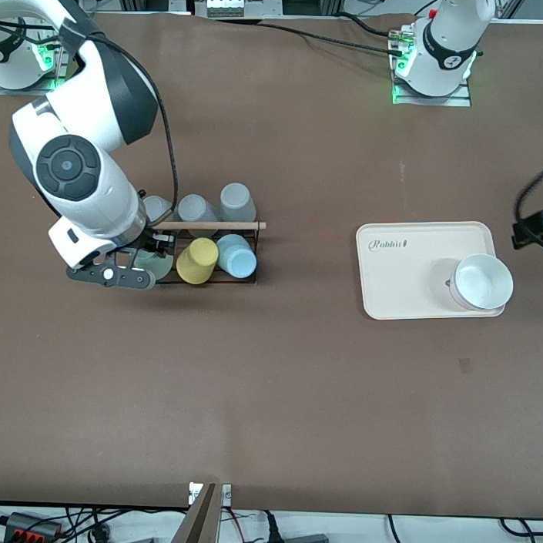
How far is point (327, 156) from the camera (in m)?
1.209
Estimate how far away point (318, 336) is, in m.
1.069
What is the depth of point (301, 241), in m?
1.141
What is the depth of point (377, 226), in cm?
114.2
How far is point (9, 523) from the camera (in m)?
0.934
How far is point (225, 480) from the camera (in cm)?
96.6
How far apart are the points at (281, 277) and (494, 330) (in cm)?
46.5
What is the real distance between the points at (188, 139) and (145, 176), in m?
0.141
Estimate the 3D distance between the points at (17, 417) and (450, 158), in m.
1.133
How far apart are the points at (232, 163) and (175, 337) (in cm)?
43.9
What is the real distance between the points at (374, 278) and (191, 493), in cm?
58.7
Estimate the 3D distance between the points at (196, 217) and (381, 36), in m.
0.767
